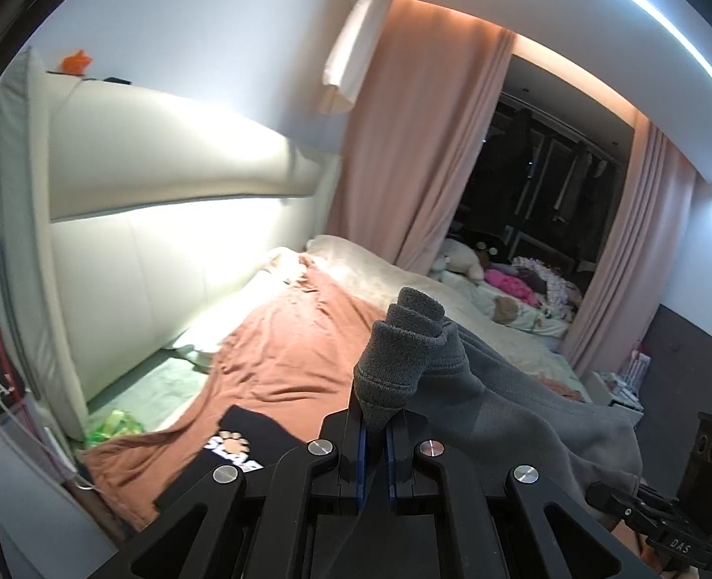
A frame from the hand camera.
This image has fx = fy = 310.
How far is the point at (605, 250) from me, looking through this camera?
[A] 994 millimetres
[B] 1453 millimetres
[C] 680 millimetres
[B]
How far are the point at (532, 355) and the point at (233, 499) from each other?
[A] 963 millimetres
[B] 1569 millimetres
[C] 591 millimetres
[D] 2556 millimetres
[B]
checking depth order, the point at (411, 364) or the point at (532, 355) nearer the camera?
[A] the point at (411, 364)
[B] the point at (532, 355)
[A]
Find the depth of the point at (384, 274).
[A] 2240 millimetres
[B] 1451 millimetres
[B]
